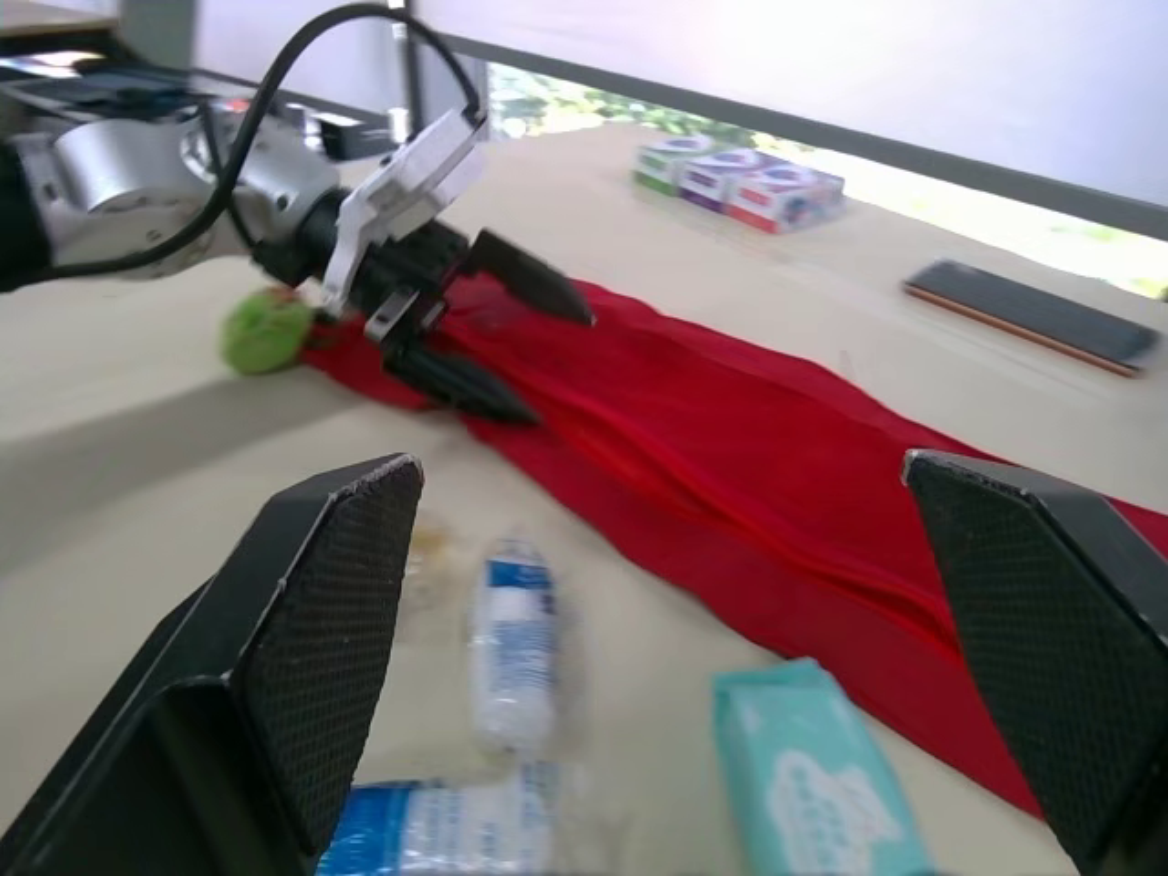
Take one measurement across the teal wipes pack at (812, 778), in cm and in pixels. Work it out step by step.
True span ≈ 4.5 cm
Opposite edges: (732, 803), (882, 757)
Span in pixels = √((882 - 732)² + (803 - 757)²) = 157 px
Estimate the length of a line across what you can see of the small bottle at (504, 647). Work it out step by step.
True span ≈ 3.0 cm
Opposite edges: (471, 647), (557, 647)
Span in pixels = 557 - 471 = 86 px
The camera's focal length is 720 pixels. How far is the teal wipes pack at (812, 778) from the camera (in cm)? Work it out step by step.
Depth = focal length × true span / span in pixels = 720 × 4.5 / 157 = 20.6 cm
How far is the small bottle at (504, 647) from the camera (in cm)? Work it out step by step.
Depth = focal length × true span / span in pixels = 720 × 3.0 / 86 = 25.1 cm
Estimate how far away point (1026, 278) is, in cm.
55.9
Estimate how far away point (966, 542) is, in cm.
8.7
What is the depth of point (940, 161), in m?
0.720
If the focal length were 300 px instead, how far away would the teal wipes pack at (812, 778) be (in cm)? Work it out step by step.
Depth = focal length × true span / span in pixels = 300 × 4.5 / 157 = 8.6 cm
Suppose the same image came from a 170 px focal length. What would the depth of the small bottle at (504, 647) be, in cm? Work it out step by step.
Depth = focal length × true span / span in pixels = 170 × 3.0 / 86 = 5.9 cm
